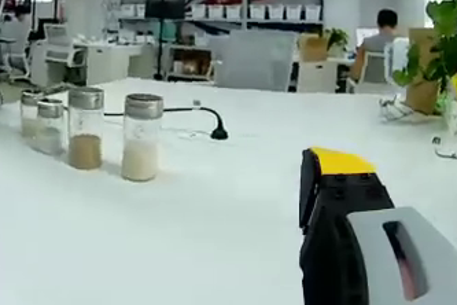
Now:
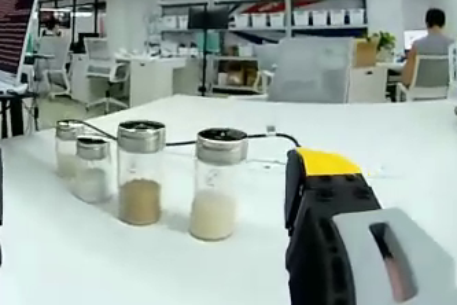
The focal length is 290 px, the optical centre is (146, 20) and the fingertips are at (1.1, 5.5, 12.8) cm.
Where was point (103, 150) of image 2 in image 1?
[58, 111]
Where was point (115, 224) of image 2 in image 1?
[66, 169]
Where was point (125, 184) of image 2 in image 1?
[74, 137]
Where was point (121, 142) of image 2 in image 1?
[71, 102]
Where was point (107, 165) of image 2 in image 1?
[61, 125]
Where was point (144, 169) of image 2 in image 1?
[88, 123]
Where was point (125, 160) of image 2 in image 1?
[74, 118]
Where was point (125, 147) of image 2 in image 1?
[73, 105]
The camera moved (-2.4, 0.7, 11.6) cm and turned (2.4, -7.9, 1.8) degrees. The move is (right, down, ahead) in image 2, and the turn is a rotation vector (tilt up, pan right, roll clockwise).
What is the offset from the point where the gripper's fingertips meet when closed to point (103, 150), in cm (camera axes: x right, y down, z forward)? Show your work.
Match in image 1: (58, 111)
Lens distortion: too large to triangulate
Depth ≈ 33.7 cm
Right of the camera ≈ -5.4 cm
Down from the camera ≈ 16.3 cm
From the fingertips = (right, down, depth) − fingertips = (-5.4, 16.3, 33.7) − (1.1, 5.5, 12.8) = (-6.5, 10.8, 20.9) cm
Would closing now pinch that exact spot? no
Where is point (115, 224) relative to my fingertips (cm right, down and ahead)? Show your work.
Match in image 1: (66, 169)
Lens distortion: too large to triangulate
Depth ≈ 27.8 cm
Right of the camera ≈ -3.6 cm
Down from the camera ≈ 23.9 cm
From the fingertips = (right, down, depth) − fingertips = (-3.6, 23.9, 27.8) − (1.1, 5.5, 12.8) = (-4.7, 18.4, 15.0) cm
Would closing now pinch that exact spot? no
